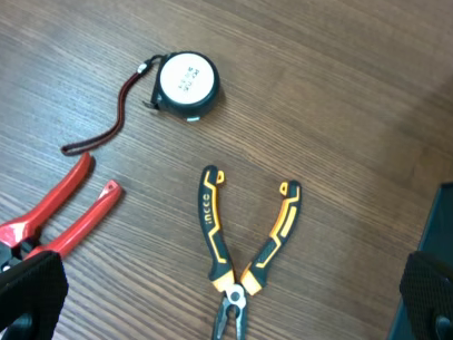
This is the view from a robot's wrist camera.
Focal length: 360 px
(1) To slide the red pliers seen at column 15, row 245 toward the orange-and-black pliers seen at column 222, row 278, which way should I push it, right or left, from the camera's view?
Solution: right
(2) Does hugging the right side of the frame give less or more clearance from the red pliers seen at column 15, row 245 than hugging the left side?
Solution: more
